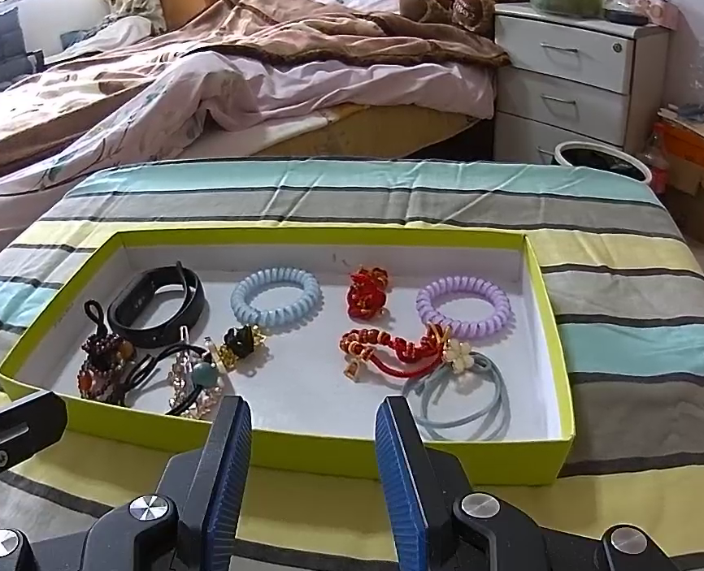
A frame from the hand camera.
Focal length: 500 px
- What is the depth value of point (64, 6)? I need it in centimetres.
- Somewhere near 219.3 centimetres.
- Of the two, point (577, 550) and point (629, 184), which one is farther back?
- Farther: point (629, 184)
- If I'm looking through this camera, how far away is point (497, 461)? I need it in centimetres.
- Approximately 18.1 centimetres.
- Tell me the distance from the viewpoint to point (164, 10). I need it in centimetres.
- About 238.6 centimetres from the camera.
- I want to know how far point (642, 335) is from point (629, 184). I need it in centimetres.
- Somewhere around 20.7 centimetres.
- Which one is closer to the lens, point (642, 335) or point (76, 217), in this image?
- Point (642, 335) is closer.
